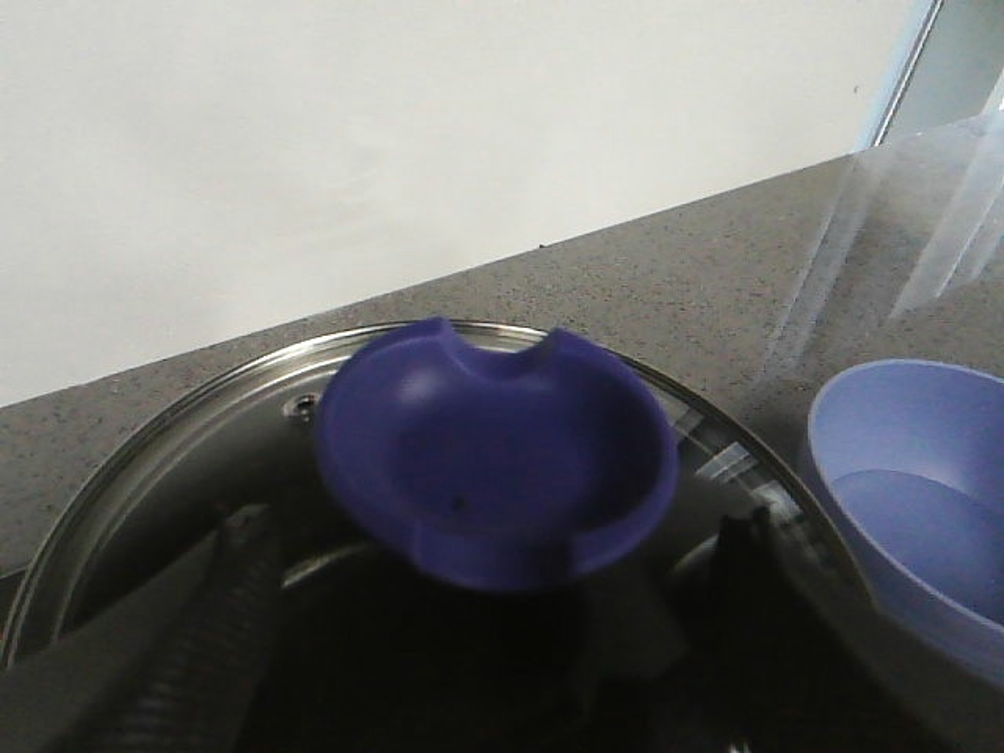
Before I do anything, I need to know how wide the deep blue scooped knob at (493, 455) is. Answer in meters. 0.059
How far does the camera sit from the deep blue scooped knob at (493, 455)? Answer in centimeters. 13.6
